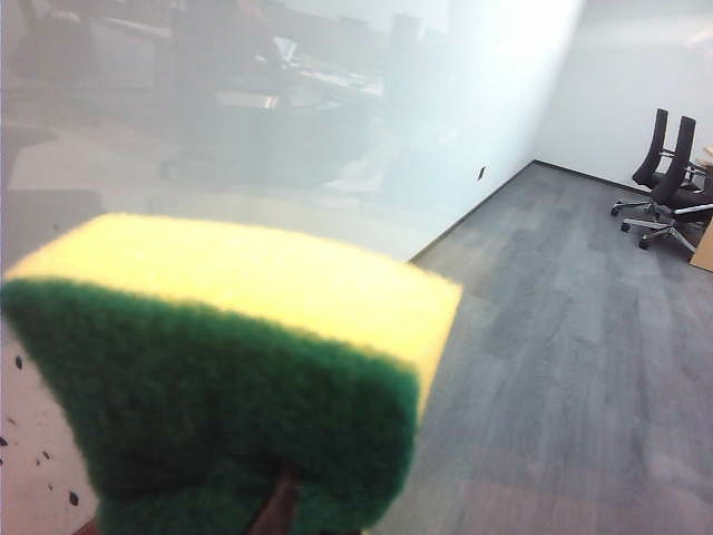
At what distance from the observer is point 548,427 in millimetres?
1790

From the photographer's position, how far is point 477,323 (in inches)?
93.30

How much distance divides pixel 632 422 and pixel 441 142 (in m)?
1.356

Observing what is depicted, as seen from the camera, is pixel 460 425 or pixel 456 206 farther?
pixel 456 206

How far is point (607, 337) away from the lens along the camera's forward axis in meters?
2.531

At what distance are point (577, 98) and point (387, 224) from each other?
372.9 centimetres

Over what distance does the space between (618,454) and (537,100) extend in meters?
3.149

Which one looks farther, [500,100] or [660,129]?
[660,129]

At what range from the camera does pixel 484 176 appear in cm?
350.5

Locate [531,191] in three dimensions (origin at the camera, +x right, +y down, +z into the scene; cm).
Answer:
(165.7, -73.3, 497.5)

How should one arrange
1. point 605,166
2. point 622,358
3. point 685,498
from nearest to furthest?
point 685,498, point 622,358, point 605,166

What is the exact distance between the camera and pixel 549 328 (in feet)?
8.129

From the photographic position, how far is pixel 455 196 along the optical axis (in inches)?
119.80

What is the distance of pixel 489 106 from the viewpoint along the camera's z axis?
2.724 meters

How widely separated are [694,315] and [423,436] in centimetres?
226.6

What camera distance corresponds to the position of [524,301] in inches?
106.17

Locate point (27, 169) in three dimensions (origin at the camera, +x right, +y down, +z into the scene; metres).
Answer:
(-0.396, -0.113, 0.600)

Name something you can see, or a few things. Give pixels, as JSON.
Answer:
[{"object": "sponge", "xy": [244, 369]}, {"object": "glass", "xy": [335, 110]}]
